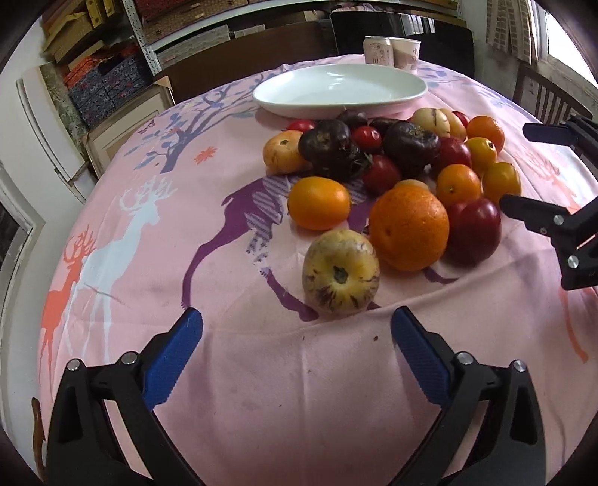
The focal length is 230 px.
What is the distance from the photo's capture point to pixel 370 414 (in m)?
0.084

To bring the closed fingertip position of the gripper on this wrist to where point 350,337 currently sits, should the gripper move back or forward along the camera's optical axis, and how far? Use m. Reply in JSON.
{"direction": "back", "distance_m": 0.021}

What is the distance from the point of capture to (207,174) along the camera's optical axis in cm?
22.7

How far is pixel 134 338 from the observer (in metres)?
0.129

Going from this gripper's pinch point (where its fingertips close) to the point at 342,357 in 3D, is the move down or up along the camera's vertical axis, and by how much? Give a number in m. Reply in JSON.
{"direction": "down", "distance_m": 0.021}

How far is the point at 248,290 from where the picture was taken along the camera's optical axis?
0.140 meters

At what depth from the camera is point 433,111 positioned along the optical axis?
15.0cm

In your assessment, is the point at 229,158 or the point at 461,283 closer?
the point at 461,283

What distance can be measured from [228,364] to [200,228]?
0.113m

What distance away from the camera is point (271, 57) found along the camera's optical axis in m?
0.856

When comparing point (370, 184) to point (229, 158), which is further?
point (229, 158)

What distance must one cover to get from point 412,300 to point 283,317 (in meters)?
0.072

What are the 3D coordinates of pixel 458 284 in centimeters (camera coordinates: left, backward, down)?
(-9.4, -10.8, 2.2)

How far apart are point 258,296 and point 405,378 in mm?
96

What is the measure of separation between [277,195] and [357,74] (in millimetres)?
334

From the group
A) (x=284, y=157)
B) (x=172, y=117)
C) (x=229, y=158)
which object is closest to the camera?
(x=284, y=157)

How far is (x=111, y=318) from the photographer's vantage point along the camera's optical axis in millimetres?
141

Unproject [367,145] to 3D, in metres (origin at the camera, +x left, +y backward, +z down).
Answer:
(-0.061, -0.175, -0.085)

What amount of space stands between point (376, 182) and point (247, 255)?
0.341 feet

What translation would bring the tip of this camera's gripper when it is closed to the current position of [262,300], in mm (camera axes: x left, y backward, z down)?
(20, -4, -3)

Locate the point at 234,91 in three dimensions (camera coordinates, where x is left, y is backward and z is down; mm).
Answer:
(141, -434, -360)

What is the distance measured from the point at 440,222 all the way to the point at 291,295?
3.62 inches

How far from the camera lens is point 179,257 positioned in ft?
0.547

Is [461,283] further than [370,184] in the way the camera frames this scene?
No

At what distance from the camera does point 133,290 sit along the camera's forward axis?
0.155m

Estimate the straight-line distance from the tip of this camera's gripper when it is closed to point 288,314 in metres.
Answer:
0.007

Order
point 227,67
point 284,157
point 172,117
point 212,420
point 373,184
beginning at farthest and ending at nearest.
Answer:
point 227,67, point 172,117, point 284,157, point 373,184, point 212,420
